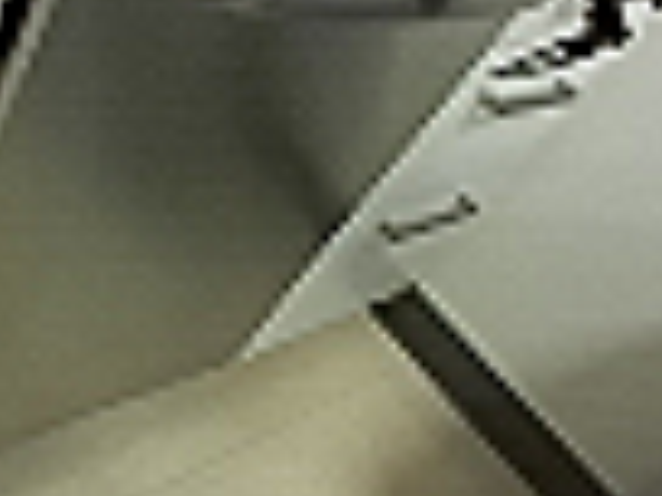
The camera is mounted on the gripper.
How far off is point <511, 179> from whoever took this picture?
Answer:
1516 mm.
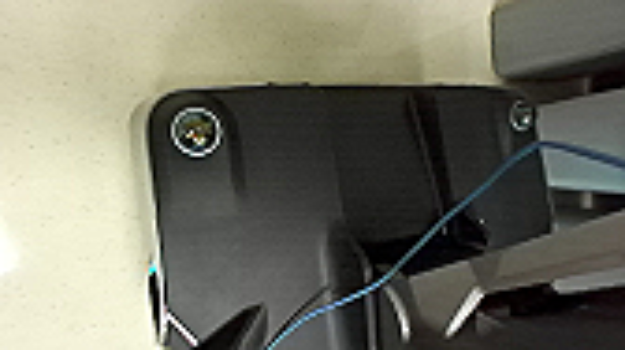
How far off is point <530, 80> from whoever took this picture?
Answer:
995 mm.
